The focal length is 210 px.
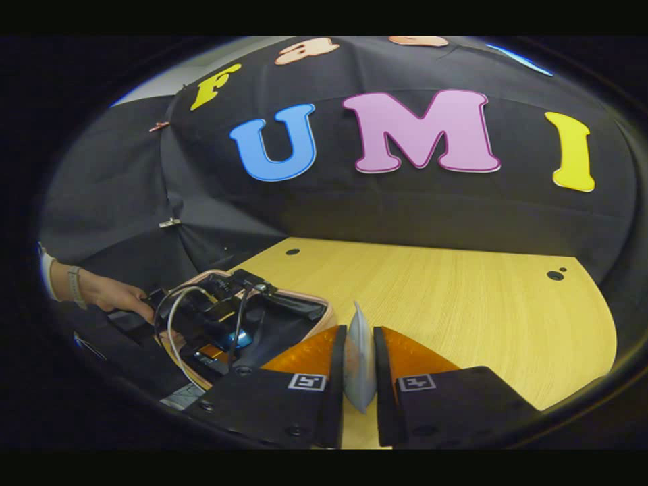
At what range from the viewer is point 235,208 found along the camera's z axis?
2.591 feet

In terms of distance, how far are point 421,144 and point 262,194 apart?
0.593 metres

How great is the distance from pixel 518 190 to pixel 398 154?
14.36 inches

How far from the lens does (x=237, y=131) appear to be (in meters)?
0.595

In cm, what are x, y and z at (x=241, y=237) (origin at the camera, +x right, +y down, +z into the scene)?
(-36.3, -3.1, 84.3)

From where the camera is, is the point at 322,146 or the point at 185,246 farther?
the point at 185,246

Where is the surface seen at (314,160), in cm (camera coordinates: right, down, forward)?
(-4.0, -29.3, 58.9)

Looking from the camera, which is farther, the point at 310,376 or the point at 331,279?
the point at 331,279

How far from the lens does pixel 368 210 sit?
24.54 inches

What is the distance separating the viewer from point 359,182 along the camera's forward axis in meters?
0.576

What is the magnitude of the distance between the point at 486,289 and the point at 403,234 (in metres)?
0.329

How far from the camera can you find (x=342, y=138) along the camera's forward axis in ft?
1.669

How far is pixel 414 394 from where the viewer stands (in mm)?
49

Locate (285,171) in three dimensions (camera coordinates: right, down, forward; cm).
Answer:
(-14.1, -27.8, 65.3)

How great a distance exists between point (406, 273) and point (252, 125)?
76.6 cm

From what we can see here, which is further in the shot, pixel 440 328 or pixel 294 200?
pixel 294 200

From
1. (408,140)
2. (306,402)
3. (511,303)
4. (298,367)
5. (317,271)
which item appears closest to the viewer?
(306,402)

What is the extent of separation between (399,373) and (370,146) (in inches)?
22.31

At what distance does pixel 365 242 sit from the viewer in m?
0.730

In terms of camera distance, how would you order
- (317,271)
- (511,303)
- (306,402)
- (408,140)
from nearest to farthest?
(306,402) < (511,303) < (408,140) < (317,271)

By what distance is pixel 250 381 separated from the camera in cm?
6.1

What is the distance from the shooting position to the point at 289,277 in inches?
23.90

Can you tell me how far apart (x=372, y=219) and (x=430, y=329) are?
0.424 meters
